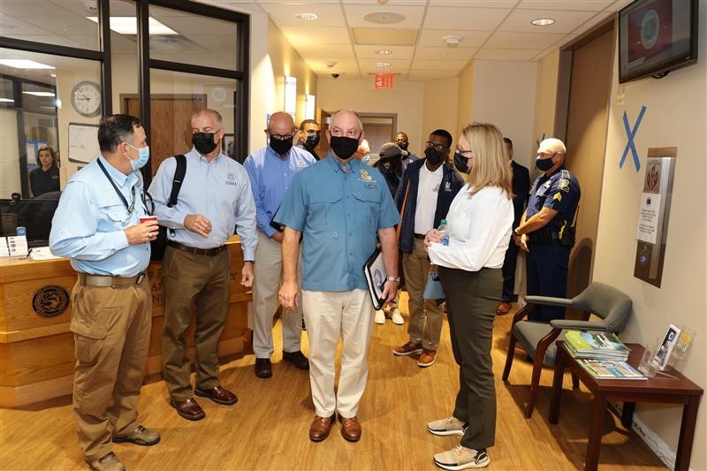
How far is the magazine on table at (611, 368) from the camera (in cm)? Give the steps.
Opposite edges: (575, 359), (647, 378)
True size ≈ 38.2 cm
Apparent size = √((647 - 575)² + (378 - 359)²) = 74 px
Focal length ≈ 520 px
Depth = focal length · true size / apparent size = 520 · 38.2 / 74 = 268.4 cm
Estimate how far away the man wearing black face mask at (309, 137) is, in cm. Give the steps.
Opposite edges: (315, 120), (314, 157)
True size ≈ 32.7 cm
Apparent size = √((315 - 314)² + (157 - 120)²) = 37 px
Depth = focal length · true size / apparent size = 520 · 32.7 / 37 = 459.6 cm
